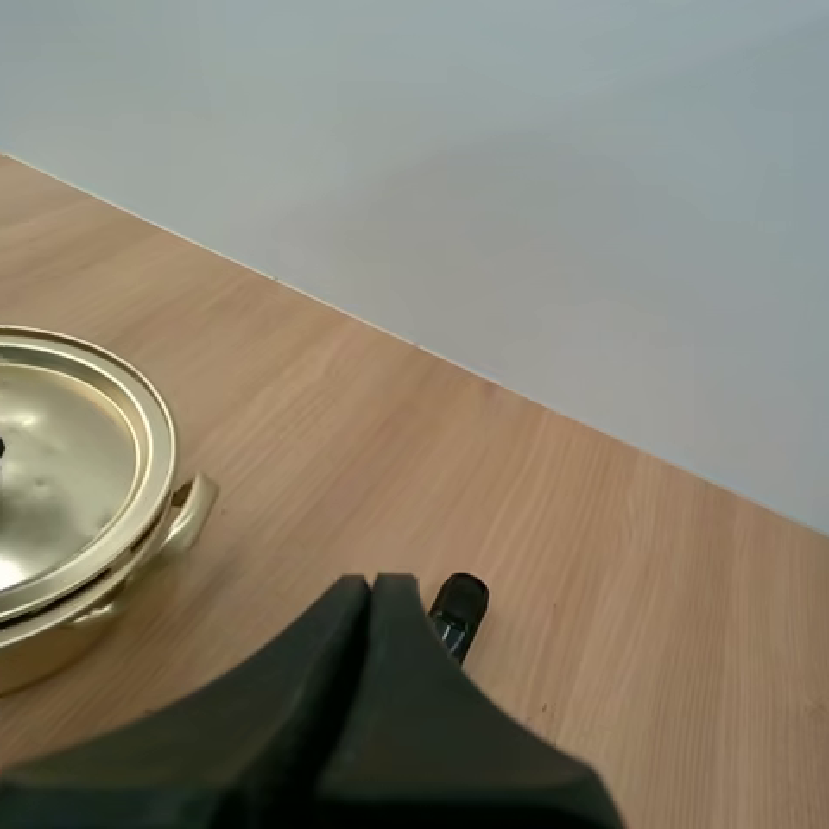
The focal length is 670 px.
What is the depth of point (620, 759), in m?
0.341
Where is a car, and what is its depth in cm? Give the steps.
Location: (458, 610)
Opposite edges: (432, 604), (480, 625)
Apparent size = sqrt((480 - 432)^2 + (625 - 604)^2) = 52 px
Physical size ≈ 2.7 cm
Depth = focal length * physical size / apparent size = 670 * 2.7 / 52 = 34.8 cm
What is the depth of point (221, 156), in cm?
53.1
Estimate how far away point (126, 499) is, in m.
0.292
